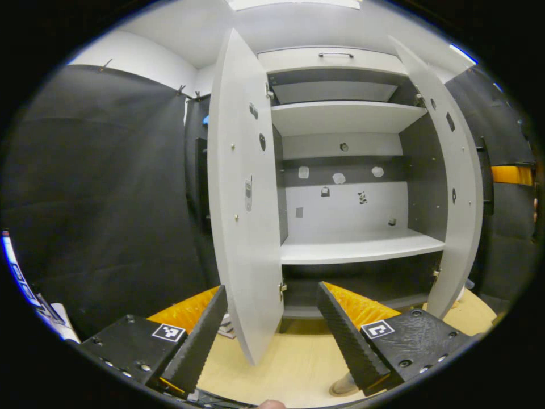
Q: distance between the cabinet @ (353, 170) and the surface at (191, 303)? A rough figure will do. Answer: 67 centimeters.
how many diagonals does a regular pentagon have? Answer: a regular pentagon has five diagonals.
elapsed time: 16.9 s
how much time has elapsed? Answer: 16.9 seconds
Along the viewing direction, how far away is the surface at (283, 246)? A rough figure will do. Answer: 52 centimeters.
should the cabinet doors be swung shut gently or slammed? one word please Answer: gently
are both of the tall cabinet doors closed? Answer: no, both of them are standing open.
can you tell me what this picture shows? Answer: a fisheye view of an open white and grey cabinet with stickers inside, with two black and orange gripper fingers in front and dark curtains around it.
